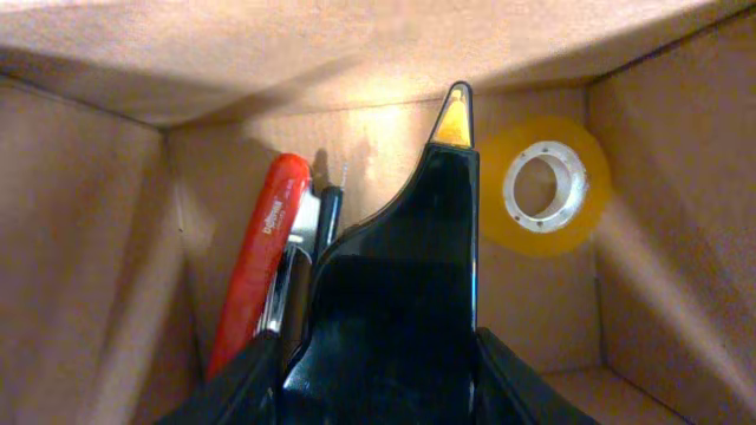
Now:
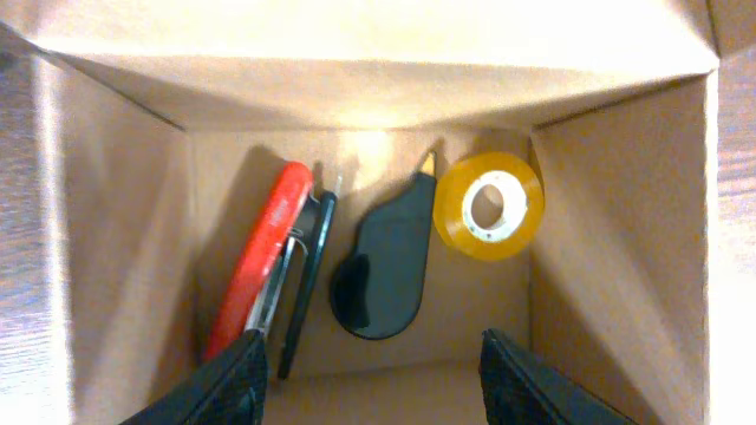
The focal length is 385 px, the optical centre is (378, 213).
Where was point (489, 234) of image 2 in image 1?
[540, 222]
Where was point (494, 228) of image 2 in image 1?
[546, 215]
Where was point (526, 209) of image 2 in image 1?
[587, 188]
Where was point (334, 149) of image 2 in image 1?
[339, 134]
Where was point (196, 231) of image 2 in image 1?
[185, 245]
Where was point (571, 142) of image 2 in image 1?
[646, 92]
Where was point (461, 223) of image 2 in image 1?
[502, 211]
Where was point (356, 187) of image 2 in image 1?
[369, 177]
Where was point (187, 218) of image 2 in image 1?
[170, 232]
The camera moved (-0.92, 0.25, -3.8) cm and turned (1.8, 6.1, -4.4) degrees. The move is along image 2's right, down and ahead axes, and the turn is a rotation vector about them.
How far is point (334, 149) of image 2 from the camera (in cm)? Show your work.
Match in image 1: (339, 134)
Lens distortion: small
With the camera's turn undone = (339, 134) rotated by (-1.8, -6.1, 4.4) degrees = (303, 141)
Parallax in x = 303 - 334 = -31 px
Pixels from centre = 303 - 378 = -75 px
Depth = (focal length * move right - pixels from centre * move ahead) / parallax = (385 * (-0.92) - (-75) * (-3.8)) / (-31) = (-354.2 - 285) / (-31) = -639.2 / (-31) = 20.6 cm
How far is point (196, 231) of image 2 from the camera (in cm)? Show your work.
Match in image 1: (185, 245)
Lens distortion: small
With the camera's turn undone = (185, 245) rotated by (-1.8, -6.1, 4.4) degrees = (127, 242)
Parallax in x = 127 - 196 = -69 px
Pixels from centre = 127 - 378 = -251 px
Depth = (focal length * move right - pixels from centre * move ahead) / parallax = (385 * (-0.92) - (-251) * (-3.8)) / (-69) = (-354.2 - 953.8) / (-69) = -1308 / (-69) = 19.0 cm
